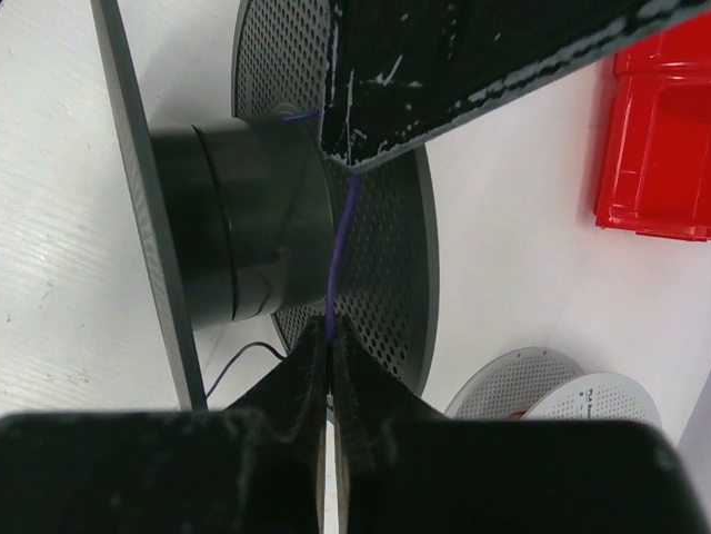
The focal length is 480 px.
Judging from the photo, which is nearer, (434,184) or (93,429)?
(93,429)

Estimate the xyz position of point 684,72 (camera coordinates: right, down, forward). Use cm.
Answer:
(24.4, -14.4, 36.4)

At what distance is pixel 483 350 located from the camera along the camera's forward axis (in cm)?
39.8

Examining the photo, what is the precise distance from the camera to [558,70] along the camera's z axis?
6.7 cm

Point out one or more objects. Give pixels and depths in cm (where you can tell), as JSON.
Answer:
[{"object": "spool", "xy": [240, 234], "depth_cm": 16.0}, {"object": "thin cable", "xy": [339, 241]}]

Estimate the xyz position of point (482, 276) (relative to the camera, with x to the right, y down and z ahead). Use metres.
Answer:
(0.101, 0.008, 0.386)

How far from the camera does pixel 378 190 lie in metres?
0.150

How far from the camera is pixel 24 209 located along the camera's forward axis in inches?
9.65

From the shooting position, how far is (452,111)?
0.081 meters

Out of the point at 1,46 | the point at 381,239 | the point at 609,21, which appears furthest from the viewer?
the point at 1,46

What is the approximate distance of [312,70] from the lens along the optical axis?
0.598 feet

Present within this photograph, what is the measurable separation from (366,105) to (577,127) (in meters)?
0.377

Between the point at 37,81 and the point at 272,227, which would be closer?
the point at 272,227

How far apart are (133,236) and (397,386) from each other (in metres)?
0.228

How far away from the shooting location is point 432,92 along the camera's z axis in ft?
0.268

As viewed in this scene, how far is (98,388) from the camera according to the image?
0.894 feet

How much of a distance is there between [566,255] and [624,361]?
0.468 feet

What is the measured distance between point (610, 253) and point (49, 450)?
489 millimetres
